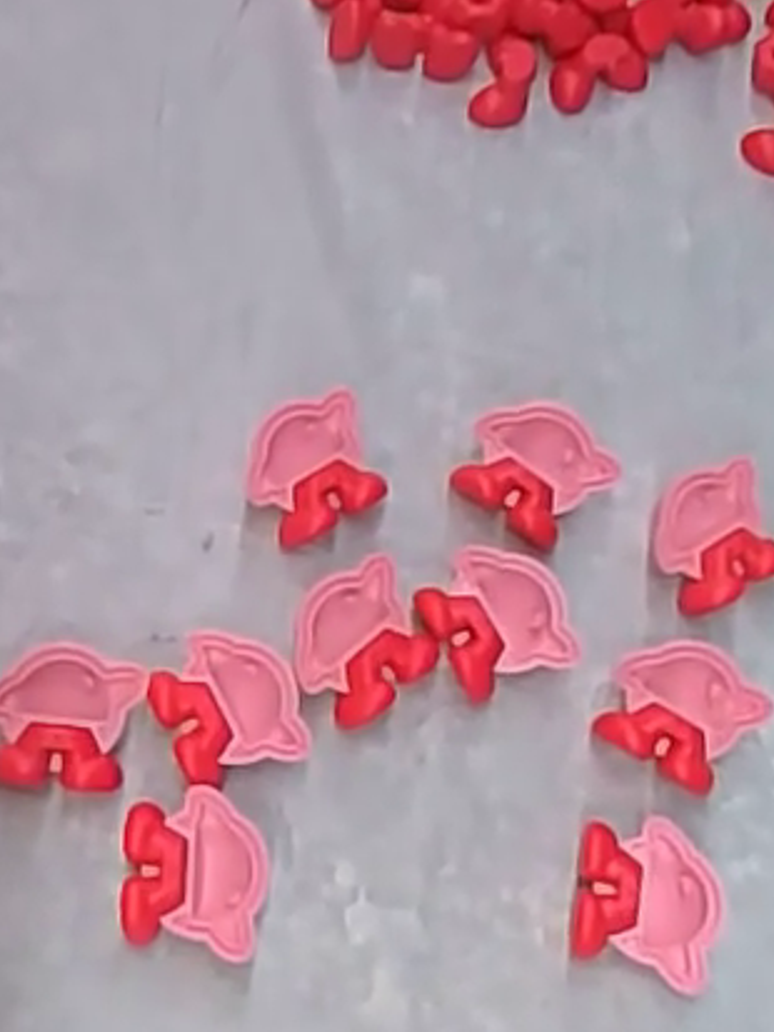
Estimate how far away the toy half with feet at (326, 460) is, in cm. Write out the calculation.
Opposite edges: (281, 405), (330, 531)
Actual size ~ 3.5 cm
Size in the image = sqrt((330 - 281)**2 + (531 - 405)**2) = 135 px
Focal length ~ 1390 px
Distance = focal length * actual size / size in the image = 1390 * 3.5 / 135 = 36.0 cm
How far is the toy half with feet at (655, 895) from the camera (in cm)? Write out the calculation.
Opposite edges: (667, 819), (668, 986)
Actual size ~ 4.0 cm
Size in the image = sqrt((668 - 667)**2 + (986 - 819)**2) = 167 px
Distance = focal length * actual size / size in the image = 1390 * 4.0 / 167 = 33.3 cm
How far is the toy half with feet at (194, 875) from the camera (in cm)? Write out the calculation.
Opposite edges: (218, 790), (218, 957)
Actual size ~ 3.9 cm
Size in the image = 957 - 790 = 167 px
Distance = focal length * actual size / size in the image = 1390 * 3.9 / 167 = 32.5 cm
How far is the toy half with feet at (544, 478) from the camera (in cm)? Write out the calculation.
Opposite edges: (477, 423), (584, 500)
Actual size ~ 3.5 cm
Size in the image = sqrt((584 - 477)**2 + (500 - 423)**2) = 132 px
Distance = focal length * actual size / size in the image = 1390 * 3.5 / 132 = 36.9 cm
